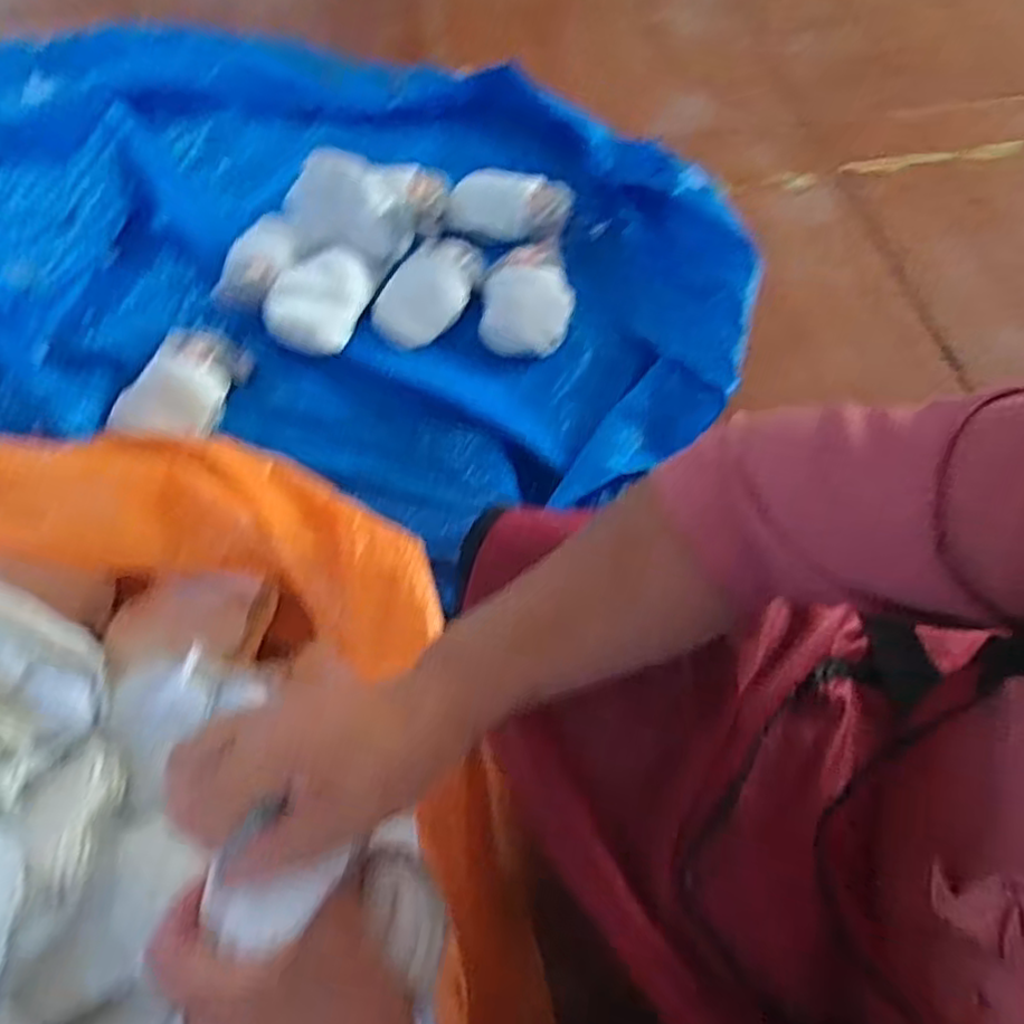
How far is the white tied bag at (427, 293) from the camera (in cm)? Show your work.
Endpoints: (465, 241), (391, 344)
True span ≈ 17.9 cm
Span in the image = sqrt((465 - 391)^2 + (344 - 241)^2) = 127 px
Focal length ≈ 730 px
Distance = focal length * true span / span in the image = 730 * 17.9 / 127 = 102.9 cm
